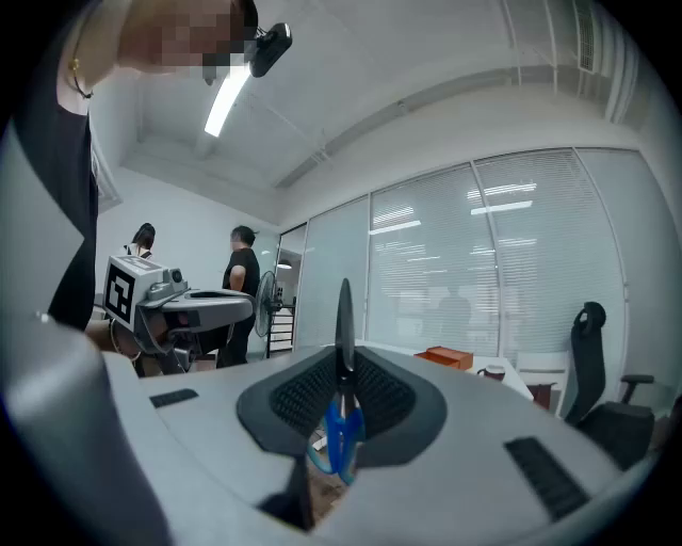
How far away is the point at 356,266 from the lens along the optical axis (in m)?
1.66

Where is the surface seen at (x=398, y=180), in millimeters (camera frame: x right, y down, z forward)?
(557, -898, 1472)

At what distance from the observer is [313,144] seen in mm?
2059

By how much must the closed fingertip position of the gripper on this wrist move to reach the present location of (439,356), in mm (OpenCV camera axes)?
(557, 448, 666)

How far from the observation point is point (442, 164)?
1.19 metres

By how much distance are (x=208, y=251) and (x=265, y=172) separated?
6.178ft

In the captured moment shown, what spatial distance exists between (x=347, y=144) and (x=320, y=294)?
2346 millimetres

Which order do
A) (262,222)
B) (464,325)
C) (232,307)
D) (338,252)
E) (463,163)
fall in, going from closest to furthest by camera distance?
(232,307)
(464,325)
(463,163)
(338,252)
(262,222)

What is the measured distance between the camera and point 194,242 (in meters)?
1.94

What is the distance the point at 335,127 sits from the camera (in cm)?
181.6

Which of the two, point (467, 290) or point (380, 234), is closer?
point (467, 290)

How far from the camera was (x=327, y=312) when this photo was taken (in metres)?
1.78

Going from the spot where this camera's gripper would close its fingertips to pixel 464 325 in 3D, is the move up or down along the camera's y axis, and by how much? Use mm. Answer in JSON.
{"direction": "down", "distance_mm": 348}

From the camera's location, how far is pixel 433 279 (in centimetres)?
116.2

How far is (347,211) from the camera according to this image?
188.9 centimetres

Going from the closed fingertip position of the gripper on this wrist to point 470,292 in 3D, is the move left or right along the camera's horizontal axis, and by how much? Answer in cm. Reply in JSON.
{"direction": "right", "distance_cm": 90.6}

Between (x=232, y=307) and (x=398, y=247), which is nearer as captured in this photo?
(x=232, y=307)

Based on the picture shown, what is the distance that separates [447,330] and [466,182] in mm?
1217

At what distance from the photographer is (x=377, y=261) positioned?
4.987ft

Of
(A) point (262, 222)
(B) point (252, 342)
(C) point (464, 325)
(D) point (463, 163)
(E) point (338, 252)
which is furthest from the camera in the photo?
(A) point (262, 222)

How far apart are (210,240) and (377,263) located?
254.6 centimetres

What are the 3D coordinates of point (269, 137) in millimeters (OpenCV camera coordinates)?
(-1193, -2125, 2023)

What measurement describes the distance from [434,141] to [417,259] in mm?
1311

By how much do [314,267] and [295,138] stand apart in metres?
2.09

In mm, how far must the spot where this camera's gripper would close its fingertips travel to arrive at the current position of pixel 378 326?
1399

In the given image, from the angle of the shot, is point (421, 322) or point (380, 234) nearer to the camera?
point (421, 322)

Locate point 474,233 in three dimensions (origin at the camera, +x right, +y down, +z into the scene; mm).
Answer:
(989, -271, 999)
